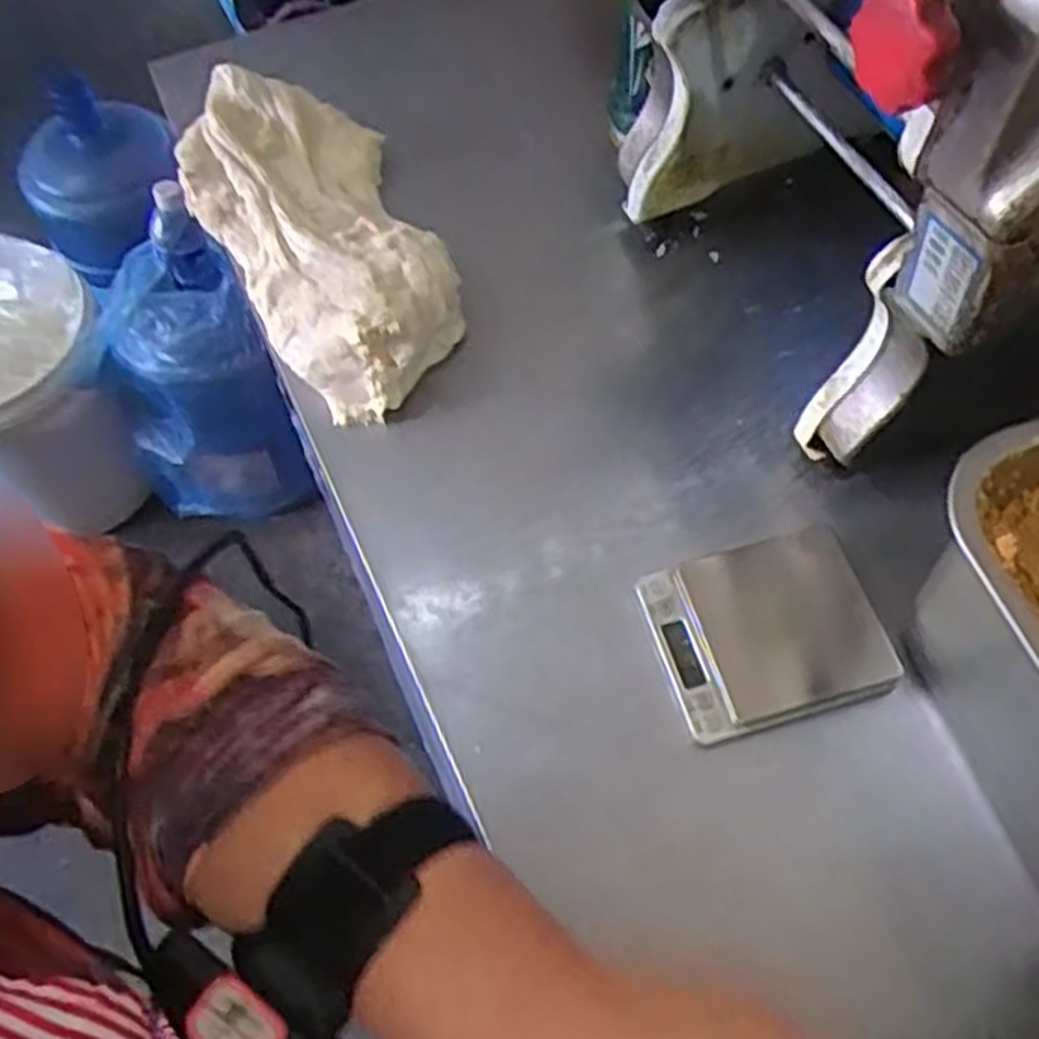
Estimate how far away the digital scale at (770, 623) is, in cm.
56.8
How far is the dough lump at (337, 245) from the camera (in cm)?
69.6
